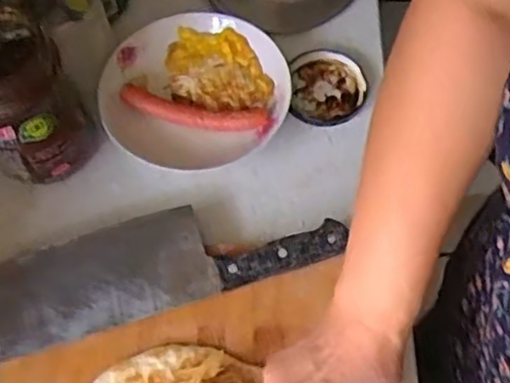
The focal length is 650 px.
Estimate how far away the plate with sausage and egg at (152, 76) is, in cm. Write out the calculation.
Opposite edges: (97, 92), (291, 92)
Real size ≈ 17.9 cm
Size in pixels = 291 - 97 = 194 px
Depth = focal length * real size / size in pixels = 650 * 17.9 / 194 = 60.0 cm
